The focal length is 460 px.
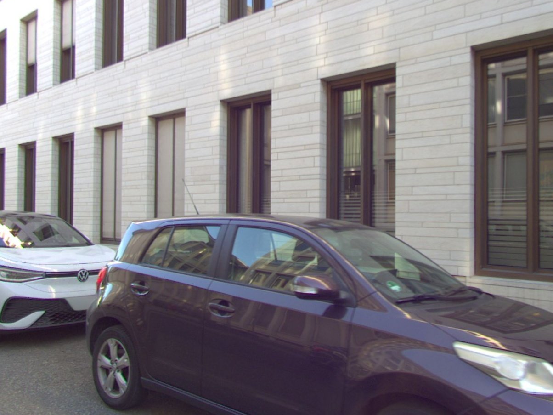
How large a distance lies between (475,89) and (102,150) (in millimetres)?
9455

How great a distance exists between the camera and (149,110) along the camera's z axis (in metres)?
10.5

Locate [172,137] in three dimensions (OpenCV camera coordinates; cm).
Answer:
(-237, -154, 1036)

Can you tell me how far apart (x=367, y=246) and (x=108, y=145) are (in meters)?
10.7

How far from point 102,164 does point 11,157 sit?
17.9 ft

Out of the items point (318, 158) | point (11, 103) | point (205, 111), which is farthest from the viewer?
point (11, 103)

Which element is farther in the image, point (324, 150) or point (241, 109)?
point (241, 109)

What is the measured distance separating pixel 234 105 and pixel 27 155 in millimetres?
9674

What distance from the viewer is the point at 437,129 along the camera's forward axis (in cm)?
637

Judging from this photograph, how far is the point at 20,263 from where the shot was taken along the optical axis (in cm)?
521

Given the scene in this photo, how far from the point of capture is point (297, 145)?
308 inches

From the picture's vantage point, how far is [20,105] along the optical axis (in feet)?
49.1

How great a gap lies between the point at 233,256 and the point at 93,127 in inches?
357

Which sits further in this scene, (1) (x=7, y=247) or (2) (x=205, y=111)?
(2) (x=205, y=111)

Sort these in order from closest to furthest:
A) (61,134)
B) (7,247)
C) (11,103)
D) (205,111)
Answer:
(7,247)
(205,111)
(61,134)
(11,103)

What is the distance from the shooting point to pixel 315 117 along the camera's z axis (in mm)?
7655

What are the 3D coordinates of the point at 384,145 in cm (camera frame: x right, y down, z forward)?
(300, -168, 1279)

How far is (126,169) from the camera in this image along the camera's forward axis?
36.2 feet

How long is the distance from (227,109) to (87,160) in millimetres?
5113

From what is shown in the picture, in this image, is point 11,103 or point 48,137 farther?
point 11,103

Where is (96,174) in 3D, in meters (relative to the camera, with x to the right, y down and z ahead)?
(-4.79, -0.85, 12.15)

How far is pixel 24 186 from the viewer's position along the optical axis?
49.8 feet

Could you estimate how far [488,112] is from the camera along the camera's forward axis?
624 cm
